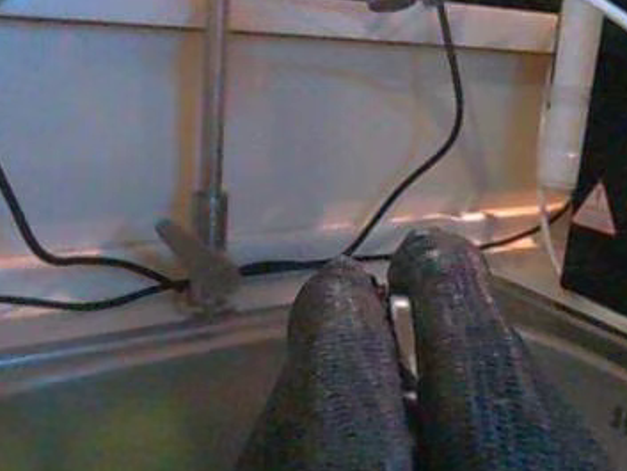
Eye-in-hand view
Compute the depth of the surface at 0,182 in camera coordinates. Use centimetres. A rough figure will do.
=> around 42 centimetres
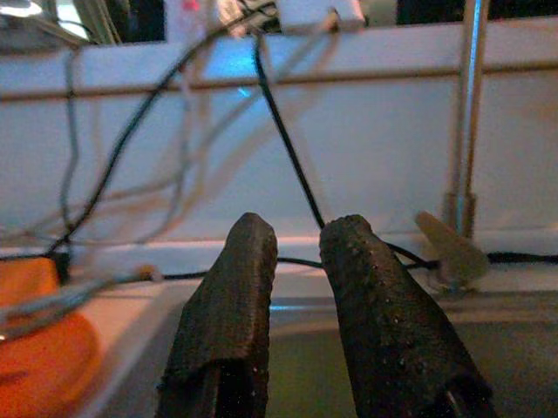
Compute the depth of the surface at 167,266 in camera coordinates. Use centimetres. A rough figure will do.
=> around 38 centimetres
